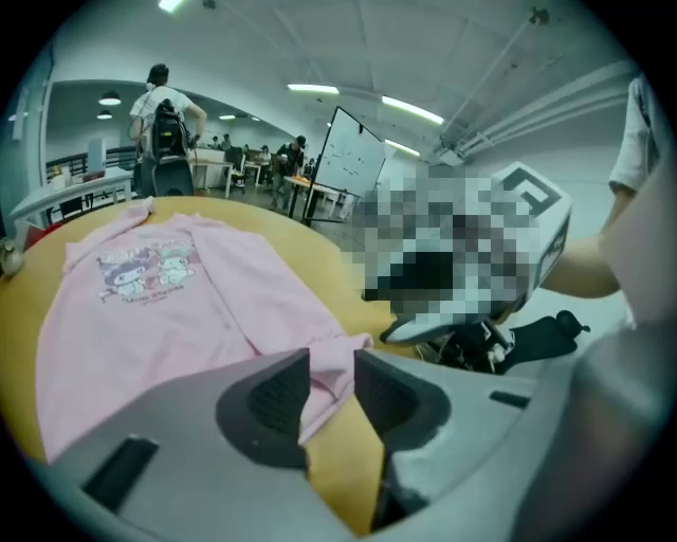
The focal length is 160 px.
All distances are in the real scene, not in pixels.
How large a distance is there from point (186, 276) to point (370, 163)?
247.6 cm

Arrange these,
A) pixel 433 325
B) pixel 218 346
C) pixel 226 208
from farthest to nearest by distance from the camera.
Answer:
1. pixel 226 208
2. pixel 218 346
3. pixel 433 325

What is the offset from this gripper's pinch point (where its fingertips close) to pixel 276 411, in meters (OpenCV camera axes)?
(-0.041, 0.027, -0.040)

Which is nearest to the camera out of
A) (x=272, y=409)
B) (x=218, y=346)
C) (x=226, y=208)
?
(x=272, y=409)

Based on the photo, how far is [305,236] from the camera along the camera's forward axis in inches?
18.13

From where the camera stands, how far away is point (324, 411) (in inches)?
4.99

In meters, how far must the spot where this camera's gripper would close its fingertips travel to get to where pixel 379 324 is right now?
0.16

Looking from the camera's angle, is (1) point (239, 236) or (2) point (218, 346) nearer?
(2) point (218, 346)

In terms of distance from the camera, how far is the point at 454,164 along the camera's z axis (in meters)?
3.21

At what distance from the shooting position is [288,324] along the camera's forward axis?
0.647ft

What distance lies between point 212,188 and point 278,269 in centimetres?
450.5

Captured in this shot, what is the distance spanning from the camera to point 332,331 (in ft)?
0.67

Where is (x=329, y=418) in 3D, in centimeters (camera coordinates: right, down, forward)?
(-0.6, 14.5, 12.3)

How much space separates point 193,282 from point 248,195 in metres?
4.23

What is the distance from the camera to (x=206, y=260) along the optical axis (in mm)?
231

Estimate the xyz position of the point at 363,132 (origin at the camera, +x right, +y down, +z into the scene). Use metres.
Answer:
(0.345, -1.707, 1.594)

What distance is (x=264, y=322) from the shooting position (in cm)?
18.9

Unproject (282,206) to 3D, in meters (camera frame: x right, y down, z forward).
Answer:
(-1.143, -1.389, 3.243)

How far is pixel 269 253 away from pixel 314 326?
0.17 meters

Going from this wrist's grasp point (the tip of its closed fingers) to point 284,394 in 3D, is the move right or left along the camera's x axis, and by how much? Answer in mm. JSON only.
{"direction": "left", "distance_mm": 39}

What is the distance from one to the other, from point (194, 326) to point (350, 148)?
2.17 metres

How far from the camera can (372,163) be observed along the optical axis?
201.3cm

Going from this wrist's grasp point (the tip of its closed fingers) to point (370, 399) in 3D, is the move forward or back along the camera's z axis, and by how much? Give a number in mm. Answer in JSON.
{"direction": "back", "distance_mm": 23}

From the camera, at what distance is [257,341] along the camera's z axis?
165 mm

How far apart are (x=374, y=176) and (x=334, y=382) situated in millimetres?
2660

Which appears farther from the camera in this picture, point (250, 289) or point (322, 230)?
point (322, 230)

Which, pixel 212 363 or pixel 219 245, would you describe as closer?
pixel 212 363
